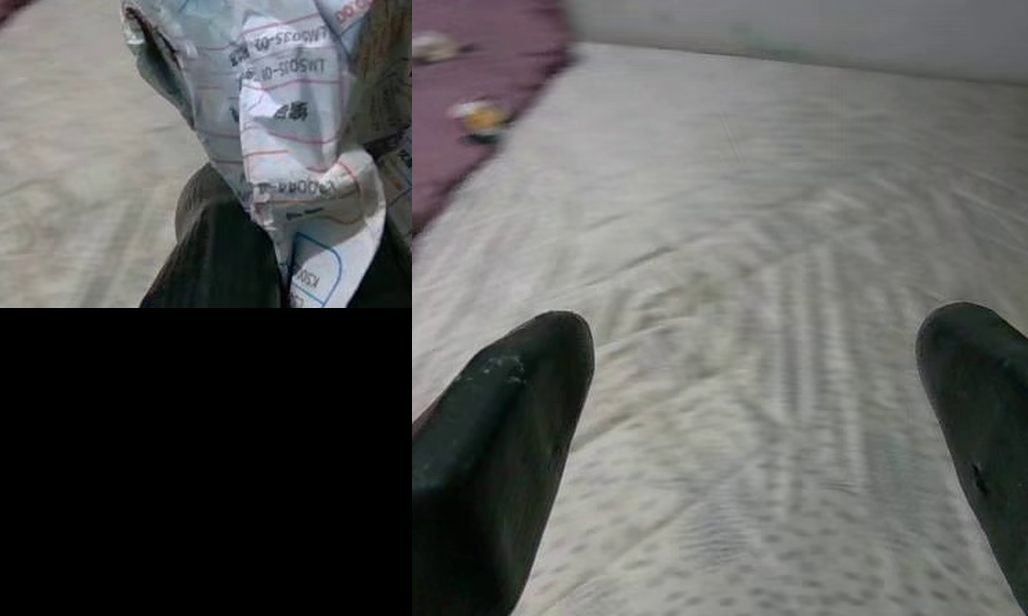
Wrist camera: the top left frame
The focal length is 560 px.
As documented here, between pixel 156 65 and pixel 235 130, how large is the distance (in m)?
0.017

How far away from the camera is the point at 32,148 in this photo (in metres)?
0.740

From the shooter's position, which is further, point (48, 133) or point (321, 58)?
point (48, 133)

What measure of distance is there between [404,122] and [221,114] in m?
0.039

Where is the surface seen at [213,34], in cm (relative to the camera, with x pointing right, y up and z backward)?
(0.1, 1.4, -6.8)

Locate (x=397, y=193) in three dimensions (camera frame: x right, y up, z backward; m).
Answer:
(0.033, -0.007, -0.097)

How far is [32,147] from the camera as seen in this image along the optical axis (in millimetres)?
743

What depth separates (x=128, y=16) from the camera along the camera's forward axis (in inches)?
3.09

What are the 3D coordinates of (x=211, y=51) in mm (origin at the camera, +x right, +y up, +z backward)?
(1, 12, -69)

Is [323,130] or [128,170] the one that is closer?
[323,130]

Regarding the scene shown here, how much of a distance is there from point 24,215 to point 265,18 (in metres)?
0.611

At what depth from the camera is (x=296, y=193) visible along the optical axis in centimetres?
6.1

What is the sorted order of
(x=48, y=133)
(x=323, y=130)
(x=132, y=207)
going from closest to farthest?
1. (x=323, y=130)
2. (x=132, y=207)
3. (x=48, y=133)

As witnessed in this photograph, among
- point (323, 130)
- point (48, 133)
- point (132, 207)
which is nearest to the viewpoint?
point (323, 130)

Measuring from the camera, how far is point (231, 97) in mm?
68

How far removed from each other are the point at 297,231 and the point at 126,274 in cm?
50.1

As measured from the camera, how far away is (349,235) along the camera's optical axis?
2.44 inches

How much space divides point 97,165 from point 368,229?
2.139 ft

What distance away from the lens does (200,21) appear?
69 millimetres

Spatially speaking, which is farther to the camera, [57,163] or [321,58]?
[57,163]

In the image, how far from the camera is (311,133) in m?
0.062

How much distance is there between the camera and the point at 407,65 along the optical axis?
3.31 inches
